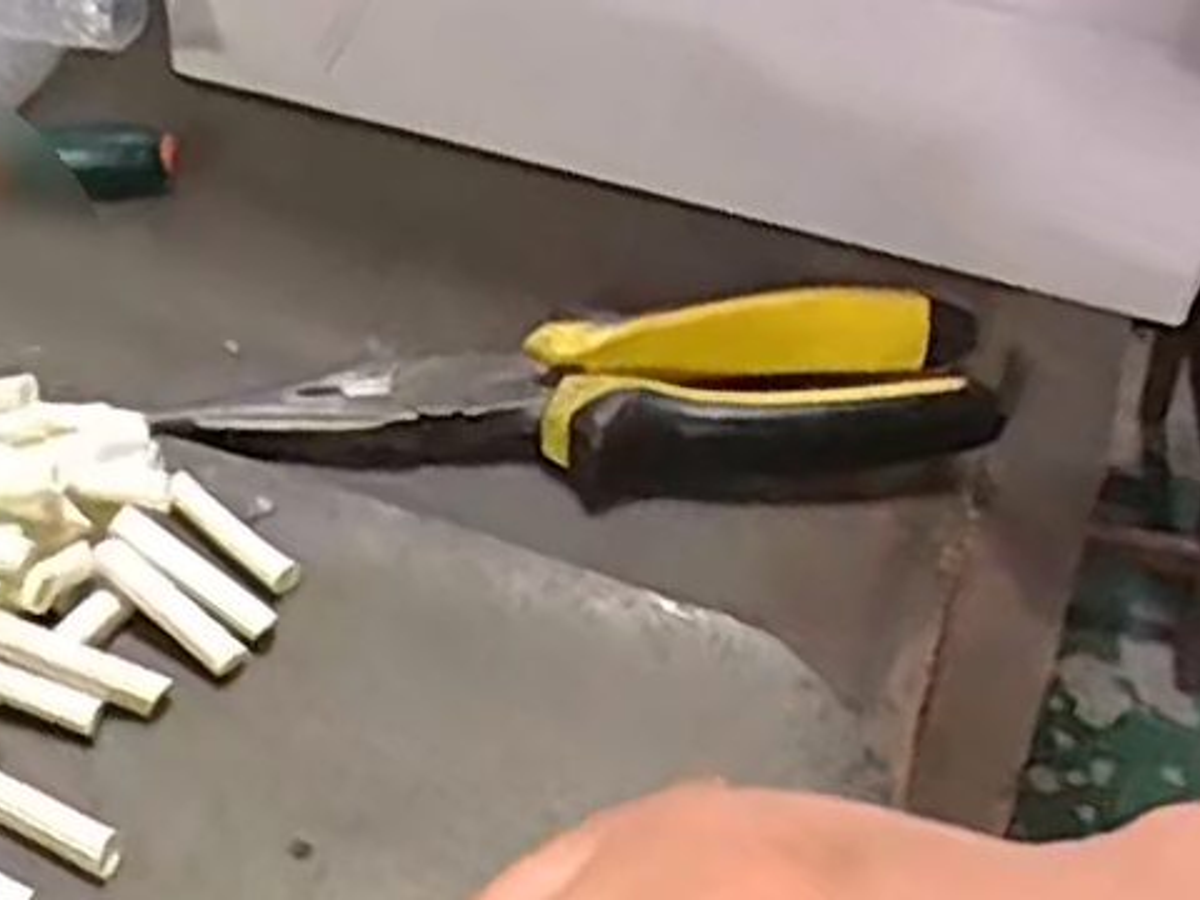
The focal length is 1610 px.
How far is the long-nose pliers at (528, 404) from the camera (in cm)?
36.3
